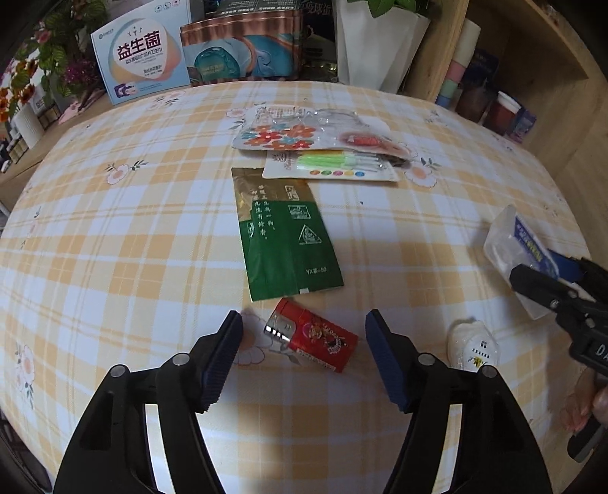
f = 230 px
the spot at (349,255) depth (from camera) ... 0.152 meters
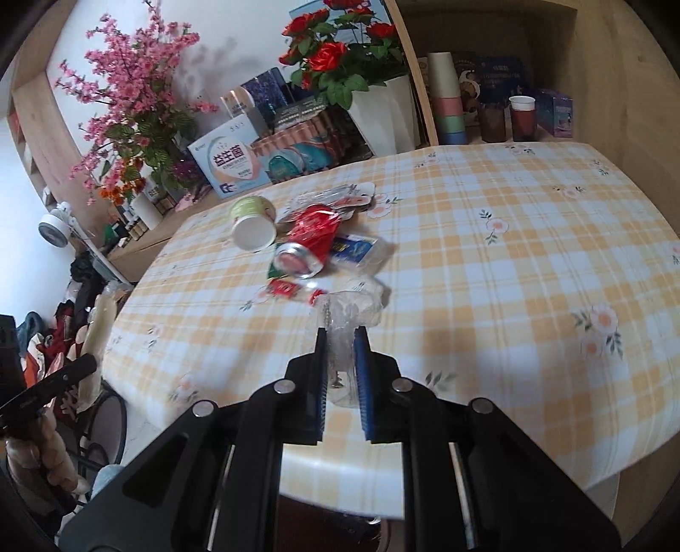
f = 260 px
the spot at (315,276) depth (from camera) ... 0.336 meters
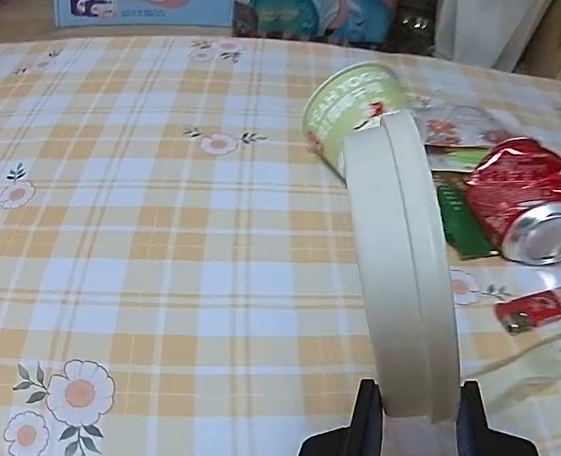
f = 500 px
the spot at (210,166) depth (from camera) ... 0.384 meters
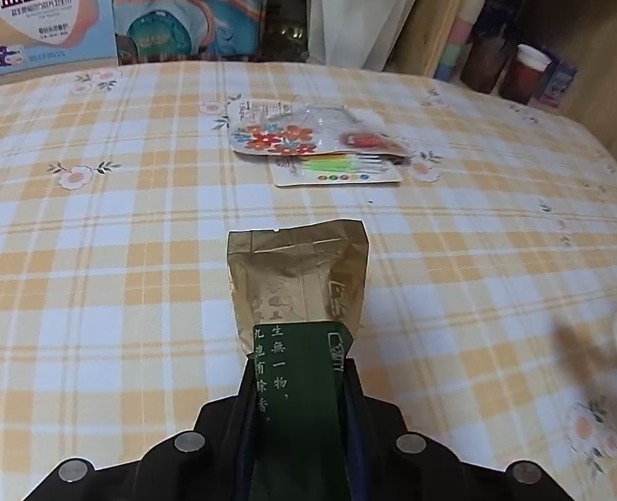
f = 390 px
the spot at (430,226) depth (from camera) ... 0.313 meters
